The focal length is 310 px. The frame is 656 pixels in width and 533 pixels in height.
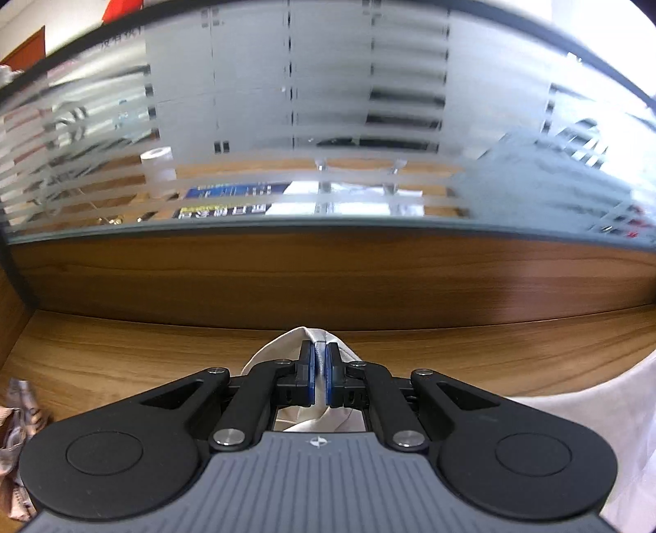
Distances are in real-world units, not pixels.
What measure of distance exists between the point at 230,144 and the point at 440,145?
0.667 feet

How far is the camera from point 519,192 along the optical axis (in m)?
0.300

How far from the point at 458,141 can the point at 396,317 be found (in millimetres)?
213

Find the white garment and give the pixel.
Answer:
(283, 348)

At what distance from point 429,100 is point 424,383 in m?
0.263

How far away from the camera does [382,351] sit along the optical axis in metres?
0.349

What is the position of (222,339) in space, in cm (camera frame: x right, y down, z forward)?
(-12.3, 7.6, 35.6)

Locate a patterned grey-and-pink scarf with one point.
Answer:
(19, 413)

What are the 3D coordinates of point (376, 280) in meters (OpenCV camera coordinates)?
(0.057, 0.005, 0.330)

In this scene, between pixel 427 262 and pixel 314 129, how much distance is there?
175mm

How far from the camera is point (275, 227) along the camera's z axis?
0.286m

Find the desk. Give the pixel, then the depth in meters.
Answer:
[122,357], 0.321 meters

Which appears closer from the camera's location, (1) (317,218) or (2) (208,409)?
(2) (208,409)

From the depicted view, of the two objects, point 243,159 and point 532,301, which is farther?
point 532,301

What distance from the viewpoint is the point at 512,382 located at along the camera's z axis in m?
0.301

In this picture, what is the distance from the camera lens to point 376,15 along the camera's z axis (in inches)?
7.55

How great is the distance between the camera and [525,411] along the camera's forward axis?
0.062m

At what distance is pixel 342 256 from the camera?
31.0cm

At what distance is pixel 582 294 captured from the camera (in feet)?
1.108

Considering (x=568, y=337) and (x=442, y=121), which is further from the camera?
(x=568, y=337)
